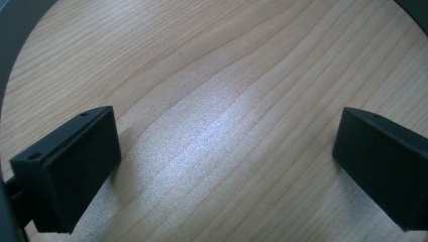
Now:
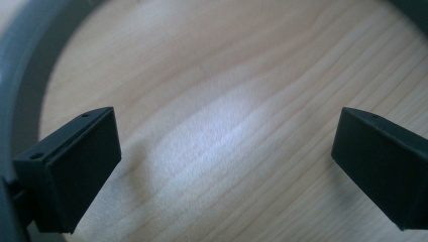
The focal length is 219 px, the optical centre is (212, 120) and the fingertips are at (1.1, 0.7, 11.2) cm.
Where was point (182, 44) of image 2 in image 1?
[157, 31]
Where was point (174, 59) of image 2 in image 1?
[149, 47]
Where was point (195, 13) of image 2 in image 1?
out of view
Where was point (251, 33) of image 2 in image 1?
[231, 16]
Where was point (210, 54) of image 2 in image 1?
[188, 40]
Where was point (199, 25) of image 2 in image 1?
[174, 11]
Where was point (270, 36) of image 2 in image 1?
[250, 18]
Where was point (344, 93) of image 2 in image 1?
[332, 69]
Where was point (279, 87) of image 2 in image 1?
[264, 69]
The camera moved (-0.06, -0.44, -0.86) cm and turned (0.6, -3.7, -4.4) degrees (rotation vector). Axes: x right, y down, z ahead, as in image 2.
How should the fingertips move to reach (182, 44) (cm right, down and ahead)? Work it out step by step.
Same point in image 1: (157, 31)
Lens distortion: small
Corrected for the turn = (157, 31) rotated by (-0.6, 3.7, 4.4) degrees = (179, 31)
Disparity in y = 31 - 44 = -13 px
Pixels from centre = 31 - 120 = -89 px
Depth = (focal length * move down - pixels from centre * move ahead) / disparity = (219 * (-0.44) - (-89) * (-0.86)) / (-13) = (-96.36 - 76.54) / (-13) = -172.9 / (-13) = 13.3 cm
Right of the camera = (x - centre x) * depth / focal length = (182 - 212) * 13.3 / 219 = -1.8 cm
Down from the camera = (y - centre y) * depth / focal length = (44 - 120) * 13.3 / 219 = -4.6 cm
Offset = (right, down, depth) - fingertips = (-1.8, -4.6, 13.3) - (1.1, 0.7, 11.2) = (-2.9, -5.3, 2.1) cm
If I closed now, would that point be between the fingertips? no
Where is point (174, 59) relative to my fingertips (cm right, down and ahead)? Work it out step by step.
Same point in image 1: (149, 47)
Lens distortion: small
Corrected for the turn = (149, 47) rotated by (-0.6, 3.7, 4.4) degrees = (170, 47)
Disparity in y = 47 - 59 = -12 px
Pixels from centre = 47 - 120 = -73 px
Depth = (focal length * move down - pixels from centre * move ahead) / disparity = (219 * (-0.44) - (-73) * (-0.86)) / (-12) = (-96.36 - 62.78) / (-12) = -159.14 / (-12) = 13.3 cm
Right of the camera = (x - centre x) * depth / focal length = (174 - 212) * 13.3 / 219 = -2.3 cm
Down from the camera = (y - centre y) * depth / focal length = (59 - 120) * 13.3 / 219 = -3.7 cm
Offset = (right, down, depth) - fingertips = (-2.3, -3.7, 13.3) - (1.1, 0.7, 11.2) = (-3.4, -4.4, 2.1) cm
If I closed now, would that point be between the fingertips? no
